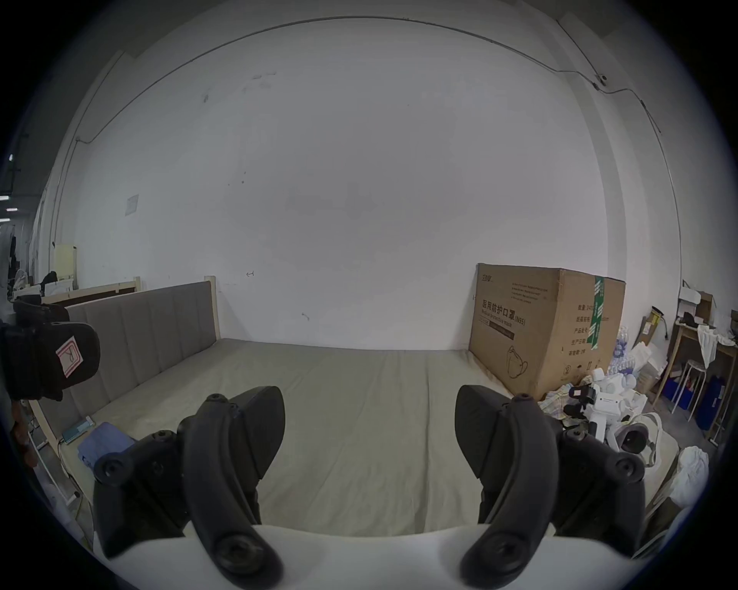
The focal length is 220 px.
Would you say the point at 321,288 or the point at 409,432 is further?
the point at 321,288

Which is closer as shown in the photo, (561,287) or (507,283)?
(561,287)

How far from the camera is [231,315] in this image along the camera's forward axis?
1.125 meters

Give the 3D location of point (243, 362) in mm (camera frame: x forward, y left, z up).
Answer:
(870, 577, -307)

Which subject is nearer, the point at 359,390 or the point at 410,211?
the point at 359,390

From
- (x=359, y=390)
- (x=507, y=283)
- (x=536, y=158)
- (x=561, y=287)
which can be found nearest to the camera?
(x=561, y=287)

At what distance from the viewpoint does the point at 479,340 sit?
3.406 feet

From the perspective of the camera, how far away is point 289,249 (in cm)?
107.6

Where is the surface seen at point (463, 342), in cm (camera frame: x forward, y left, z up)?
(115.7, -54.5, -27.2)

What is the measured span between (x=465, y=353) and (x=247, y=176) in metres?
1.588

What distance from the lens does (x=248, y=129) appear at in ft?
3.139

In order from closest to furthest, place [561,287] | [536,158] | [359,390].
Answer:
1. [561,287]
2. [359,390]
3. [536,158]

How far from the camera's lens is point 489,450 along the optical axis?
65 millimetres

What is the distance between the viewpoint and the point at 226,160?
0.986 m

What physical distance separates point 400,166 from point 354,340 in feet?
3.143

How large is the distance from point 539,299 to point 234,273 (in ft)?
4.745

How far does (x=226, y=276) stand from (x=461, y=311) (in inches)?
53.27

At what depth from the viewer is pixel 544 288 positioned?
576mm

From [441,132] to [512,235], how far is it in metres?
0.716

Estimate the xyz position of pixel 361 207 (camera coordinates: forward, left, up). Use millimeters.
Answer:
(1046, 39, 442)

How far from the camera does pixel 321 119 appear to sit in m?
0.960

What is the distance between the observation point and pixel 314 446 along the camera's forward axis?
1.491ft

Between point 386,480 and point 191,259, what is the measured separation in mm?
1496
